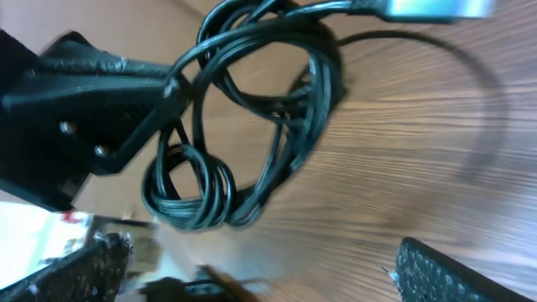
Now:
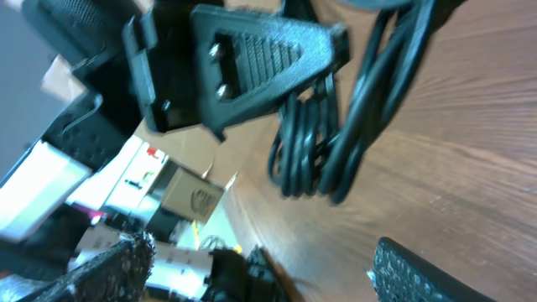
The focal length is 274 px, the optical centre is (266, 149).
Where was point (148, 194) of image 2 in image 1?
hidden
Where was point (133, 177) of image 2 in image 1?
[53, 253]
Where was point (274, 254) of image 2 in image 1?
[218, 266]
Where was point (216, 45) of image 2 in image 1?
moved
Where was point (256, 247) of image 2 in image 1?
[198, 266]
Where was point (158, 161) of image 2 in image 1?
[80, 225]
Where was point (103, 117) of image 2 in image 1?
moved
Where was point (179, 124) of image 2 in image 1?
moved
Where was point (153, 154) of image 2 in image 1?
[70, 220]
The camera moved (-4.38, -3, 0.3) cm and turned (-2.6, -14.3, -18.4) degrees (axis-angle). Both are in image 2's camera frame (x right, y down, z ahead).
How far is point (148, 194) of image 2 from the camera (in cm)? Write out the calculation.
In image 1: hidden, so can't triangulate
Estimated depth ≈ 331.4 cm
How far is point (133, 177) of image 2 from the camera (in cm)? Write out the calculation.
In image 1: (53, 253)
Lens distortion: small
With the camera's turn undone = (53, 253) rotated by (2.6, 14.3, 18.4) degrees = (132, 174)
Disparity in y = 174 − 177 = -3 px, too small to triangulate
Estimated depth ≈ 332.7 cm
